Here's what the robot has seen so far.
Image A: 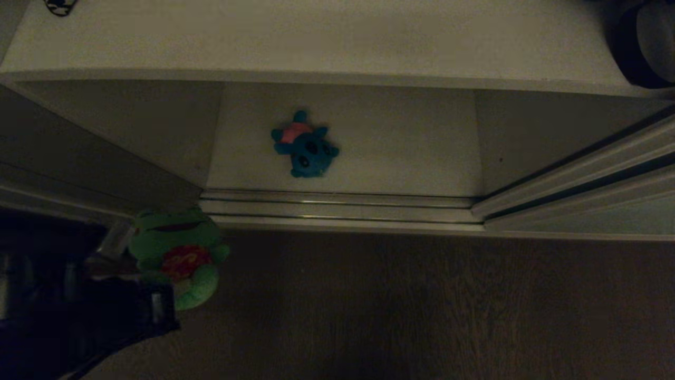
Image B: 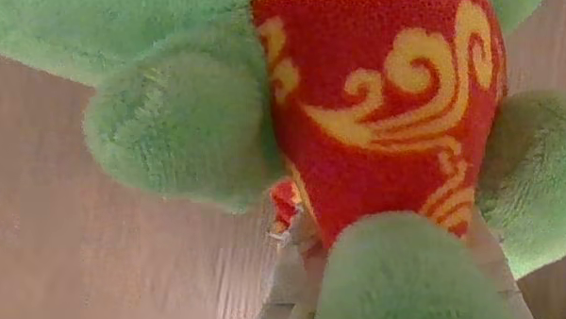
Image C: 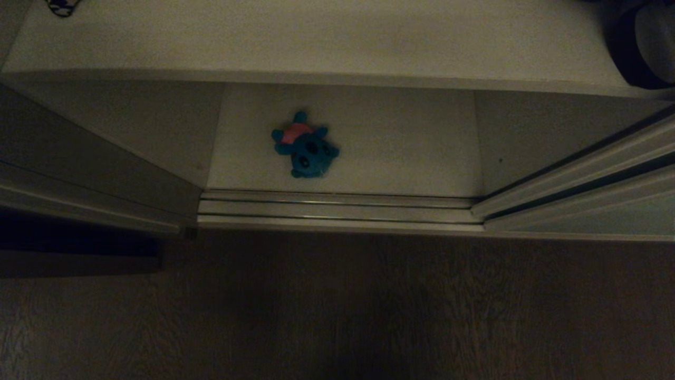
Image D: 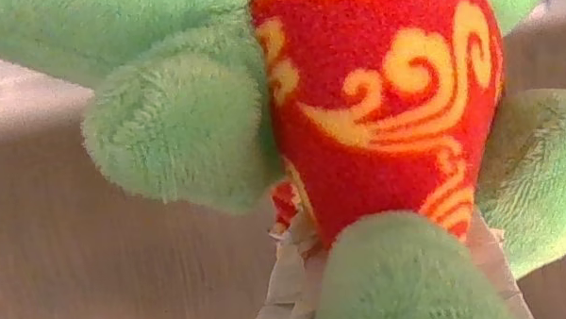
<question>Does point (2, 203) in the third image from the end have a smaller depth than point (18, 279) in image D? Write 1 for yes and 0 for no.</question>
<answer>1</answer>
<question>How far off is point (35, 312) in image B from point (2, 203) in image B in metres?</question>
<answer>0.102 metres</answer>
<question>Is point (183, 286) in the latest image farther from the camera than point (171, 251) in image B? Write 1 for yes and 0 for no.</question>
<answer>1</answer>
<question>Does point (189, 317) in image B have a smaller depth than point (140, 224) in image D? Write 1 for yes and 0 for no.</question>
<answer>1</answer>
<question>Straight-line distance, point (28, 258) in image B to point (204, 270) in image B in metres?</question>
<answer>0.144 metres</answer>
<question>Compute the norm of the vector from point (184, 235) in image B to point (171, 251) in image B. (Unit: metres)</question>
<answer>0.019 metres</answer>
